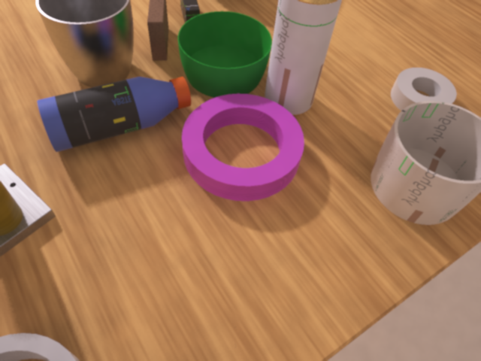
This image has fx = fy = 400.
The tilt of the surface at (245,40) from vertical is 11 deg.
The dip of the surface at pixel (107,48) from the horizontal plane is 85 deg.
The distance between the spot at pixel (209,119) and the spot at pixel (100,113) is 99 mm.
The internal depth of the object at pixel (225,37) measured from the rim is 41 mm.
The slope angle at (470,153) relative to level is 88 deg.
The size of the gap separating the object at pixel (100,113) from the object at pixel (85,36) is 28 mm.
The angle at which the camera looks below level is 54 deg.
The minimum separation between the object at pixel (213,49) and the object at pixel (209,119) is 13 mm.
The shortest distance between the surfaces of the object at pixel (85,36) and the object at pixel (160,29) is 15 mm.
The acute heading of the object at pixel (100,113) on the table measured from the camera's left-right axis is 24 deg.
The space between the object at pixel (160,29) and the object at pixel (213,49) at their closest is 19 mm.
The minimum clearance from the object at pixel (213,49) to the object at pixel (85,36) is 45 mm.
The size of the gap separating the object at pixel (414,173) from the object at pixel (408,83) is 51 mm.
